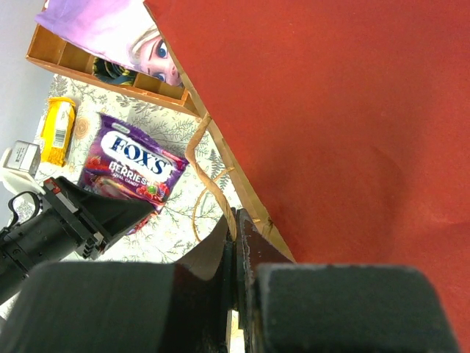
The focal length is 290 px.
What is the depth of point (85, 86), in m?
0.490
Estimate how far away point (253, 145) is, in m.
0.165
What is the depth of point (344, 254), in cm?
13.9
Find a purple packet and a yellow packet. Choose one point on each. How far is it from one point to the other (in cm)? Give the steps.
Purple packet: at (128, 165), depth ≈ 39.2 cm
Yellow packet: at (56, 132), depth ≈ 47.3 cm
Difference in the image plane ≈ 16.3 cm
Depth difference = 47.3 − 39.2 = 8.1 cm
Distance = √(difference in the image plane² + depth difference²) = √(16.3² + 8.1²) = 18.2 cm
